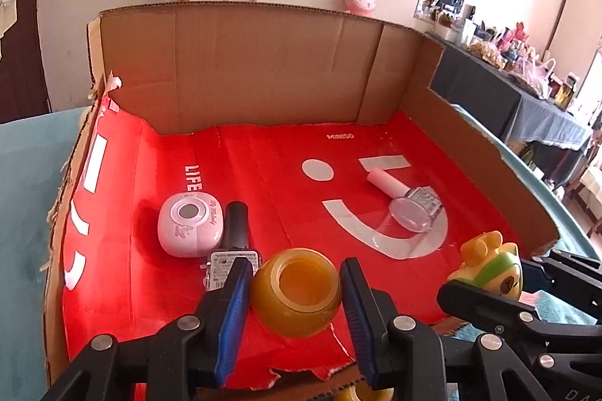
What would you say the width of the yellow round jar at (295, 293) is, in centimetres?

I'd put it at 3.3 centimetres.

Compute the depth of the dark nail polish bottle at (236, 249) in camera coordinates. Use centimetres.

Estimated at 18.2 centimetres.

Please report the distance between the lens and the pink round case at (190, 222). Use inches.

Somewhere near 7.2 inches.

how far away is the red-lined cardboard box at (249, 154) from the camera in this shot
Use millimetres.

279 millimetres, roughly.

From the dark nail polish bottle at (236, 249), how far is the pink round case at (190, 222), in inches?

Best guess: 1.4 inches.

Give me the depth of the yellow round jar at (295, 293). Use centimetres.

Looks like 11.1 centimetres.

